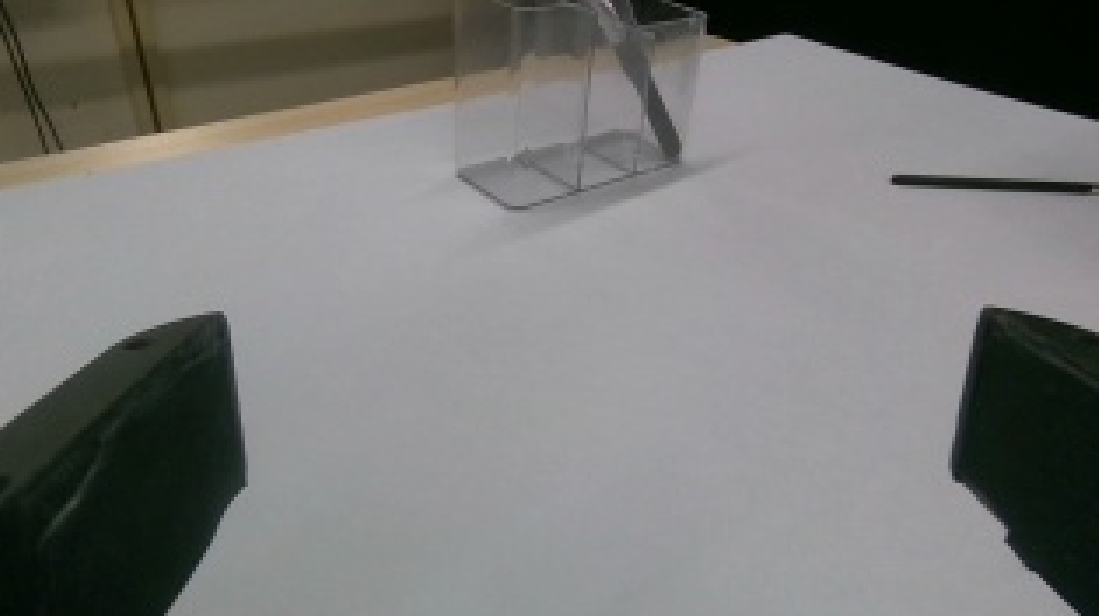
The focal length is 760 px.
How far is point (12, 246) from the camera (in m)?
0.33
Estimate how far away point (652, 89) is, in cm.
40.0
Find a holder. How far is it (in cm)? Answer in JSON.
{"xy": [575, 82], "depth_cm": 36.6}
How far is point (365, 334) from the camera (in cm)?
29.4
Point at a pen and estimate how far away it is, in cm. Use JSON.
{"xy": [1048, 187], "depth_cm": 43.4}
